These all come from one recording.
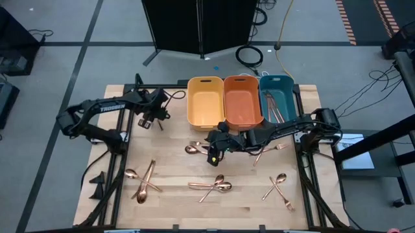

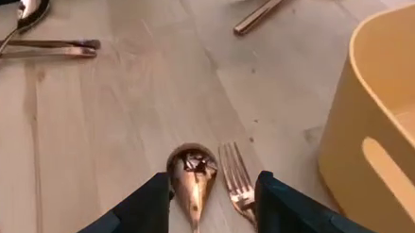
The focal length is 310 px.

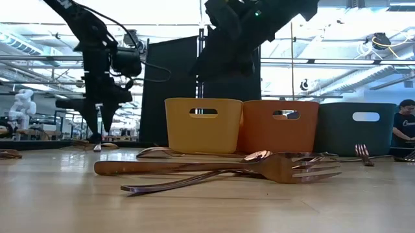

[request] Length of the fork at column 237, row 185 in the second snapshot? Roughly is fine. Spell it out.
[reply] three inches
